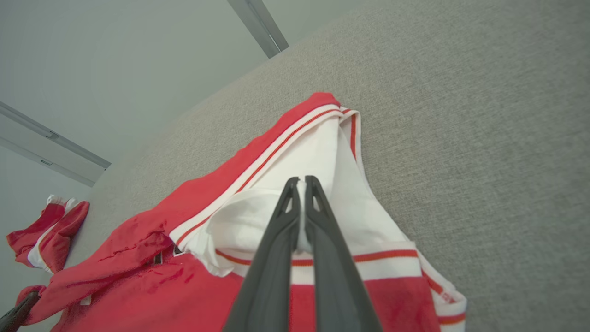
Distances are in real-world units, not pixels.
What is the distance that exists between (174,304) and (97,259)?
0.122 meters

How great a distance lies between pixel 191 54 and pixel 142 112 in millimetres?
299

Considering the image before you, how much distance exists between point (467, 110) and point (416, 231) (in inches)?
3.33

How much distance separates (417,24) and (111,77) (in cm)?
79.3

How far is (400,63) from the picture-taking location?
0.191m

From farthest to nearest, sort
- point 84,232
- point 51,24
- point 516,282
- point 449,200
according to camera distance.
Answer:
point 51,24
point 84,232
point 449,200
point 516,282

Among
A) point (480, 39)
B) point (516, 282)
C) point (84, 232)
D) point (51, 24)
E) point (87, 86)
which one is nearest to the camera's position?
point (516, 282)

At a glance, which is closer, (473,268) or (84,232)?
(473,268)

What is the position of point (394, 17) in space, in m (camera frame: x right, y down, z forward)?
(0.107, -0.157, 0.234)

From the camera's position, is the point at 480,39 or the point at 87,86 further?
the point at 87,86

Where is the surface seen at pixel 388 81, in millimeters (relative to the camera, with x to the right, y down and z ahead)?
(79, -70, 187)

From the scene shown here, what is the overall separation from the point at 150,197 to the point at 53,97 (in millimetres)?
742

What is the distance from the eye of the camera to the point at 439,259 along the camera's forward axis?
111 mm

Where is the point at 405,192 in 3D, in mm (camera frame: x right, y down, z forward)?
(67, 16, 136)

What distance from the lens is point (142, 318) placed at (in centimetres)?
17.5

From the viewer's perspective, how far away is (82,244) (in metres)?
0.359

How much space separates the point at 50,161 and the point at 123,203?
90.1 centimetres

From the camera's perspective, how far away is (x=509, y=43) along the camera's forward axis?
14.9 centimetres

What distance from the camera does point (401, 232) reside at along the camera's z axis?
0.382 ft

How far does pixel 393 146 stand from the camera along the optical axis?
6.07 inches

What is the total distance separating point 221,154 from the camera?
0.265 metres

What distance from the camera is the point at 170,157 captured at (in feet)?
1.121
